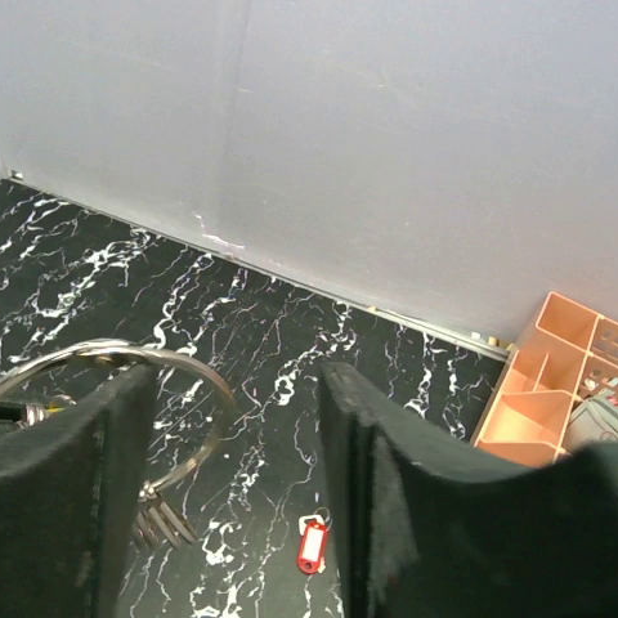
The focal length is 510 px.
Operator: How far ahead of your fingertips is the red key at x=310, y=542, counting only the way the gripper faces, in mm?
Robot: 55 mm.
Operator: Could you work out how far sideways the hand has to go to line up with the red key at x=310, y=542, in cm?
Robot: Right: 5.3 cm.
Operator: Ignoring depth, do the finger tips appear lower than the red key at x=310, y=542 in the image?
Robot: No.
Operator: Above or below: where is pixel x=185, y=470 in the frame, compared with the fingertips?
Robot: Below.
